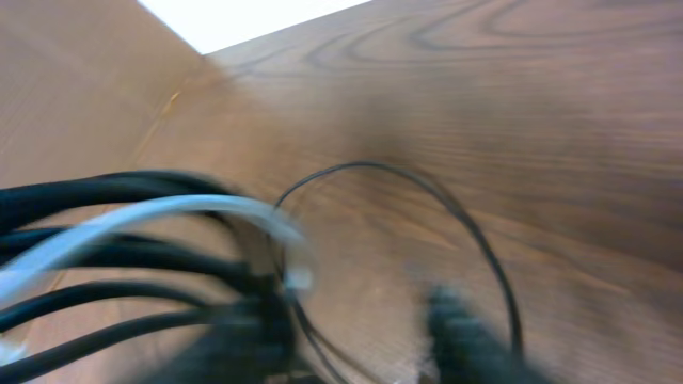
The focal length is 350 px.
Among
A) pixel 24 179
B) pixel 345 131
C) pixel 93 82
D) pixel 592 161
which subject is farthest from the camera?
pixel 93 82

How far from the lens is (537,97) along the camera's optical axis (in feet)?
0.953

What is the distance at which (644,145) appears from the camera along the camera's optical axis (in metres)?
0.228

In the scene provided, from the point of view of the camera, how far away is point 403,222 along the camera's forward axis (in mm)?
312

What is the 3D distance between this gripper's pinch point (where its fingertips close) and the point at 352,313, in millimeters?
219

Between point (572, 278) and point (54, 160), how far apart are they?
0.956 meters

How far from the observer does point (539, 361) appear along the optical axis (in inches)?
8.20

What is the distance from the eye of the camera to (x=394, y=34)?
456mm

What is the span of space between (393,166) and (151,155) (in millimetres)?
683

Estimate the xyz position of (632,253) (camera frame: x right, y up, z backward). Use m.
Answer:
(0.177, -0.038, -0.206)

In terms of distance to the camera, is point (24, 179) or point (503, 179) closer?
point (503, 179)

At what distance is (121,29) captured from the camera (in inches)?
31.81

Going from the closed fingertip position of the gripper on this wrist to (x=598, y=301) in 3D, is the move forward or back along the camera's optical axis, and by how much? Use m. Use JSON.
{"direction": "forward", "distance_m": 0.110}

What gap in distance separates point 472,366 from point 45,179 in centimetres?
96.7

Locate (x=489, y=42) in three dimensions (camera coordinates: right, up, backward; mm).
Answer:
(155, 151, -352)

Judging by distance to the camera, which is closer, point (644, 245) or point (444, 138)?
point (644, 245)

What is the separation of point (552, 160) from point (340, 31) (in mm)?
399

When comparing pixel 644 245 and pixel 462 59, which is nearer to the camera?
pixel 644 245

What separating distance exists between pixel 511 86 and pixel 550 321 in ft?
0.660

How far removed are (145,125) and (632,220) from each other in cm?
96.1

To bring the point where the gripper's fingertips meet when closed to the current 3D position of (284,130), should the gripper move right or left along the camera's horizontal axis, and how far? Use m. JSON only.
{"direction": "left", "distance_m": 0.078}

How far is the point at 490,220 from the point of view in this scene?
26.6 cm

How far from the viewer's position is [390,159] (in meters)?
0.358

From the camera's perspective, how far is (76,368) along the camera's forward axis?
55.2 cm

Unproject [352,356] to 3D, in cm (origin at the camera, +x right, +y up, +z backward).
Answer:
(1.2, -13.6, -28.2)

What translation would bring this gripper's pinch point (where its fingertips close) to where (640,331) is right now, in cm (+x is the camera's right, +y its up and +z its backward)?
(16.6, -4.3, -9.4)

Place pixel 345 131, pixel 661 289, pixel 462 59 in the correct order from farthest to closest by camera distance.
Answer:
1. pixel 345 131
2. pixel 462 59
3. pixel 661 289
